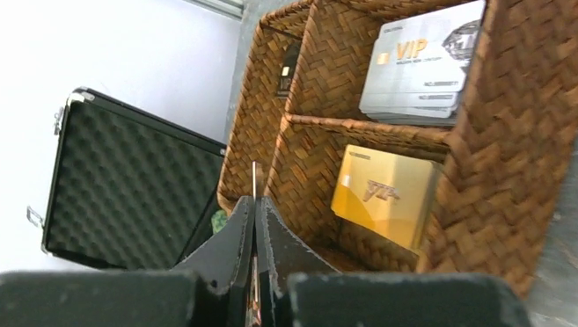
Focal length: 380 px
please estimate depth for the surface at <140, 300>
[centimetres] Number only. 3
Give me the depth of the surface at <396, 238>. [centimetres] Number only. 24
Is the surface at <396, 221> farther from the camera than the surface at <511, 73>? Yes.
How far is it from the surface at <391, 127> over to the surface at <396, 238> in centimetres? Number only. 9
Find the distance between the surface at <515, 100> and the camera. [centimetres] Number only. 16
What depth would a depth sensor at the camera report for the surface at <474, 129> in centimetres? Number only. 16
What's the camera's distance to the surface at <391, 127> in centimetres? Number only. 19
